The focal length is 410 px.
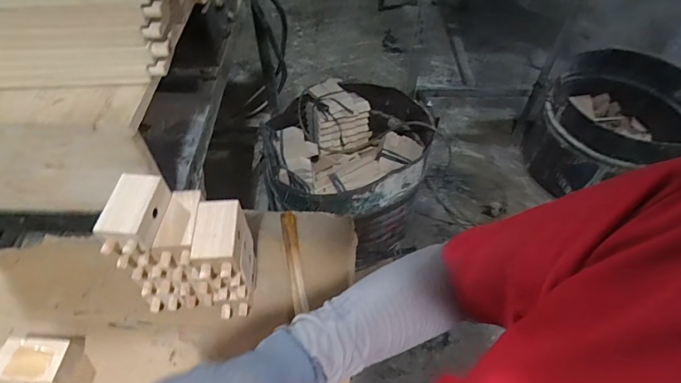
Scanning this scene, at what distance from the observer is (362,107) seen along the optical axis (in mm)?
1472

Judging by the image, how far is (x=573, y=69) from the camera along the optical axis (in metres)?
1.696

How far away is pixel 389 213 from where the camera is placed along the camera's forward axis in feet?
4.738

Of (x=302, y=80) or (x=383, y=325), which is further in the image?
(x=302, y=80)

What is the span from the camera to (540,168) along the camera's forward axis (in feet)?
5.472

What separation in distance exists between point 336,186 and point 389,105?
451mm

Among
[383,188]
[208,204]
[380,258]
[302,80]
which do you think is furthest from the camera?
[302,80]

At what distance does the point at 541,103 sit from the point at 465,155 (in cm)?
39.6

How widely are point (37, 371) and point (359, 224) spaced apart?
3.304 feet

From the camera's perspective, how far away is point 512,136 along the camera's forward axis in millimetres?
1909

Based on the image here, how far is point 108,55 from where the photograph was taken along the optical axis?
1.713 feet

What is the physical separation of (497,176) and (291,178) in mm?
994

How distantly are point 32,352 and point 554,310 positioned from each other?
60.9 centimetres

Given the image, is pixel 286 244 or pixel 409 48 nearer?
pixel 286 244

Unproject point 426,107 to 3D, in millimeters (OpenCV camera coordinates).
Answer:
(306, -298, 1454)

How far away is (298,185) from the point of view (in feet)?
4.481

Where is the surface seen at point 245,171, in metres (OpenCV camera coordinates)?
(-0.412, -0.088, 1.774)

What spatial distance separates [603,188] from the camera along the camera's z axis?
0.275m

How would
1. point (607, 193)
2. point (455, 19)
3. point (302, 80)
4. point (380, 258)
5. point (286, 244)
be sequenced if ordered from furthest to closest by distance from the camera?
point (302, 80) > point (455, 19) > point (380, 258) > point (286, 244) > point (607, 193)

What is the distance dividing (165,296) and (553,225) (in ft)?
1.679

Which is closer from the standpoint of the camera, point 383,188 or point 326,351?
point 326,351

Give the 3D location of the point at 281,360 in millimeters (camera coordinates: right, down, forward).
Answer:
(-36, 105, 253)

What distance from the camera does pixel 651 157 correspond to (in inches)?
55.44
